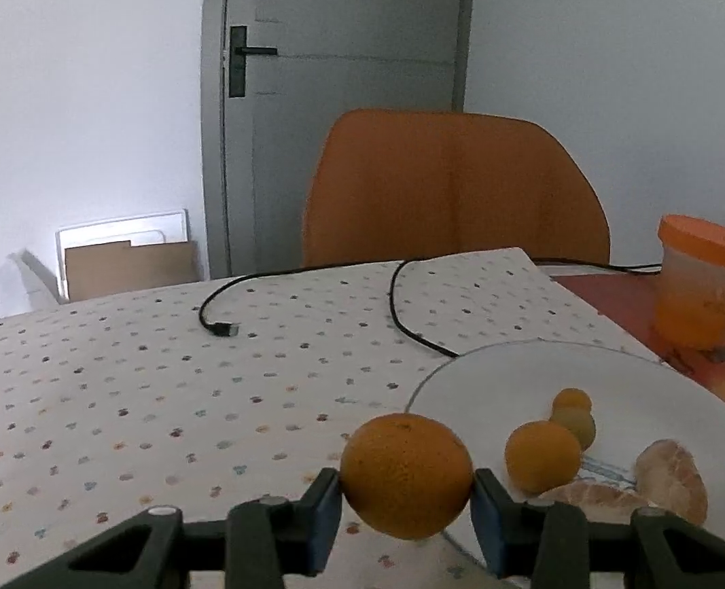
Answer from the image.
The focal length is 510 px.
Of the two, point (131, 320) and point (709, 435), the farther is point (131, 320).
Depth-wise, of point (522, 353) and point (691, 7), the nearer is point (522, 353).
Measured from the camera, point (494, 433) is 0.263 m away.
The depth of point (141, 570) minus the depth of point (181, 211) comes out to -1.499 m.
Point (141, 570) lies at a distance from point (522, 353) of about 0.271 m.
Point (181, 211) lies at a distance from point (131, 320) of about 1.252 m.
